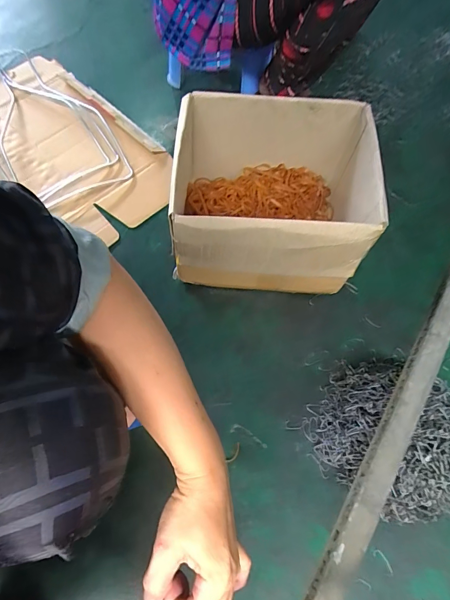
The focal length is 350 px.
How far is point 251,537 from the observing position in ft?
1.630

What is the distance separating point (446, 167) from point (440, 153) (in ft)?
0.204

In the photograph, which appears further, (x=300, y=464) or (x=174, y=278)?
(x=174, y=278)

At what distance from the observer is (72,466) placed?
6.71 inches

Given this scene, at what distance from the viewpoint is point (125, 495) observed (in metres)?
0.503

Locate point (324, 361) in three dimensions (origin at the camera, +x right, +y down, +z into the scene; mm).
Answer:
(178, 114, 634)

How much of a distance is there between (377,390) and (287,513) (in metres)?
0.237

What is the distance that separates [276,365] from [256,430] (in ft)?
0.389

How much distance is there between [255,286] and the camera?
663 mm

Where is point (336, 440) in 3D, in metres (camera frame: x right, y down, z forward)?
(0.174, 0.223, 0.543)

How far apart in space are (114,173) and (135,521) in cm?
69.8

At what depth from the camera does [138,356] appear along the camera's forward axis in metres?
0.279

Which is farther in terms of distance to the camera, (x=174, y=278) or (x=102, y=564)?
(x=174, y=278)

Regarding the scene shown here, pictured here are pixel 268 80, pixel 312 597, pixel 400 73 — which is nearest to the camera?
pixel 312 597

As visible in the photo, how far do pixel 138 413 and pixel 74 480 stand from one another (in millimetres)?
109

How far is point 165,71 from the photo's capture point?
0.889m

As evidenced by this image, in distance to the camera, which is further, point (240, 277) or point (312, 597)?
point (240, 277)

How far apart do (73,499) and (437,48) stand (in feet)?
4.592

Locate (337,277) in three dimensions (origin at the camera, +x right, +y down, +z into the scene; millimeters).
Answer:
(191, -36, 619)

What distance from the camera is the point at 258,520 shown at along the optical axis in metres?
0.511

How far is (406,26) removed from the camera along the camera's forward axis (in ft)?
3.683

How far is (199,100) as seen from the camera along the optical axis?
2.031 feet

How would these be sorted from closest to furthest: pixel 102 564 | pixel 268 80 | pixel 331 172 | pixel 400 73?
pixel 102 564 → pixel 331 172 → pixel 268 80 → pixel 400 73
